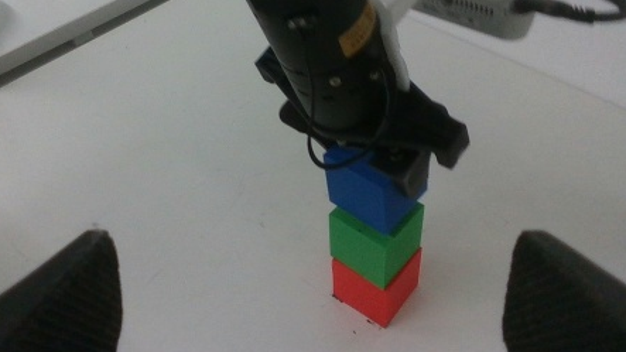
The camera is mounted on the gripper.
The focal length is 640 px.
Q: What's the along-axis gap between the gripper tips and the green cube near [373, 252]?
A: About 11.4 in, forward only.
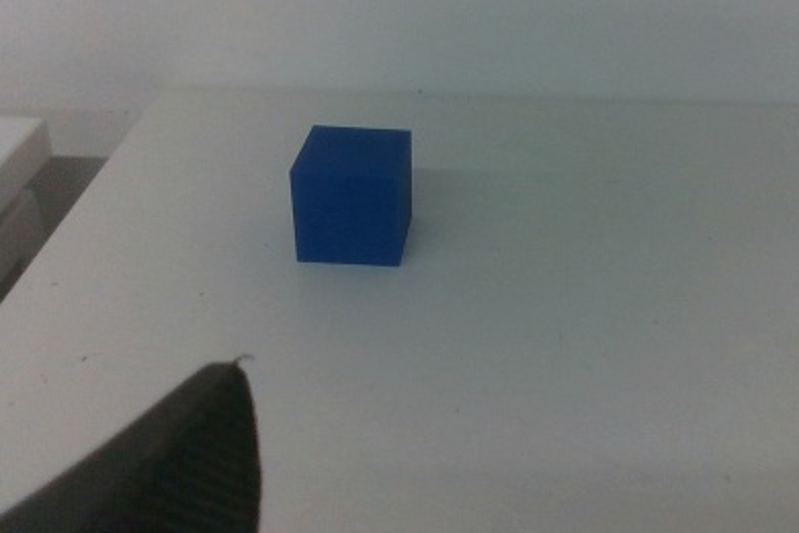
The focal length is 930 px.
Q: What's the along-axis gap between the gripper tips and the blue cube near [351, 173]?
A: About 12.0 in, forward only.
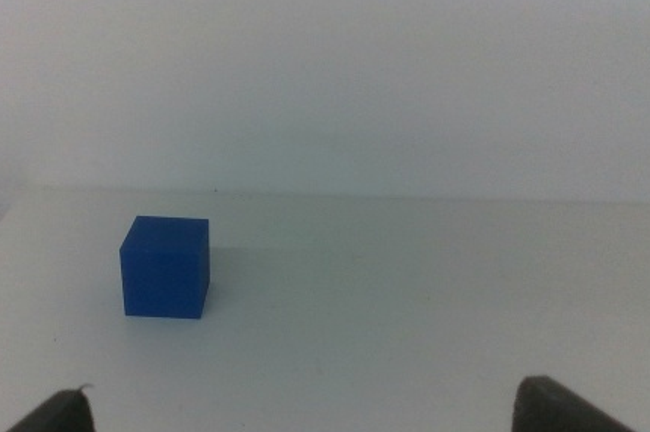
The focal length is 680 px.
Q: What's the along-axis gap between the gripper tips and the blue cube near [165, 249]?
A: About 12.1 in, forward only.
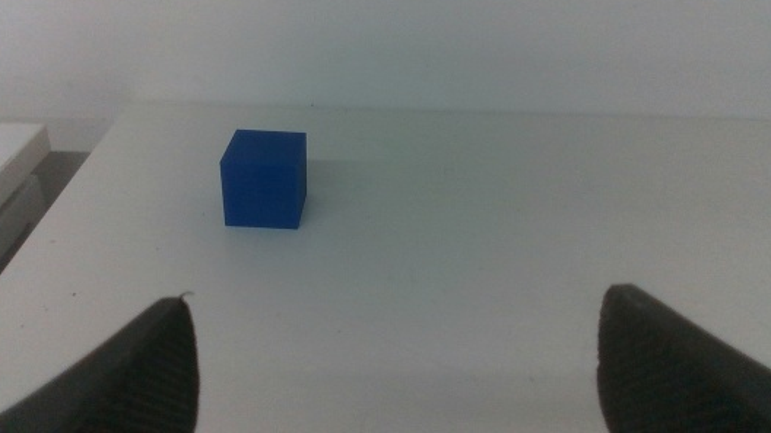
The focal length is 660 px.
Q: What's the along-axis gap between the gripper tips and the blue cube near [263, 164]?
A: About 12.0 in, forward only.
